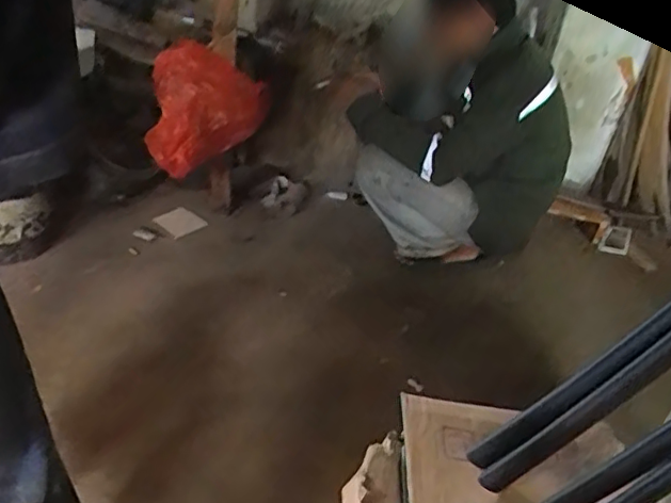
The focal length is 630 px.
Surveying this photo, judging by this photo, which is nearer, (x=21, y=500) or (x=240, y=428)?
(x=21, y=500)

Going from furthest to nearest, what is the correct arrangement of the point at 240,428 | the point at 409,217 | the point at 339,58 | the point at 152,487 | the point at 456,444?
1. the point at 339,58
2. the point at 409,217
3. the point at 240,428
4. the point at 152,487
5. the point at 456,444

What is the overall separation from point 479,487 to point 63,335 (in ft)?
3.732

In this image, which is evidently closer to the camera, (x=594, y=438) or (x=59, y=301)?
(x=594, y=438)

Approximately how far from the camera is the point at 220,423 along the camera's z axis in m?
1.425

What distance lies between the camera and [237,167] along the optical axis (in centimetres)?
230.3

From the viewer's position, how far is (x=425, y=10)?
1.541 meters

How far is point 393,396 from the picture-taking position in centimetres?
143.3

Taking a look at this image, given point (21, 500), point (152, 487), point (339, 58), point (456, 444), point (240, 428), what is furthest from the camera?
point (339, 58)

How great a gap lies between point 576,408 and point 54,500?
692mm

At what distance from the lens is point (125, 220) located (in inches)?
73.93

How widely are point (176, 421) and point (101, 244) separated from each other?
2.107ft

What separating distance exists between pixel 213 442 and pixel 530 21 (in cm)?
136.2

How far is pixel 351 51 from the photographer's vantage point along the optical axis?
194.6 cm

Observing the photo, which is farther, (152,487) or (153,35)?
(153,35)

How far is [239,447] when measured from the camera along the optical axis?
1352 millimetres

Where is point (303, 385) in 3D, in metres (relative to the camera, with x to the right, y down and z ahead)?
(-0.077, 0.321, 1.498)

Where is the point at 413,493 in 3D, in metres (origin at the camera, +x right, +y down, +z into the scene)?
(0.100, 0.312, 0.803)

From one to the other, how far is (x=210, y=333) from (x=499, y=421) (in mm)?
944

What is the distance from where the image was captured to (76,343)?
156.3cm

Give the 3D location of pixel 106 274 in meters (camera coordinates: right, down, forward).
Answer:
(-0.649, 0.065, 1.769)

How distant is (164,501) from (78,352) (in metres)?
0.509

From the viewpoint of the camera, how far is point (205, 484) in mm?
1245
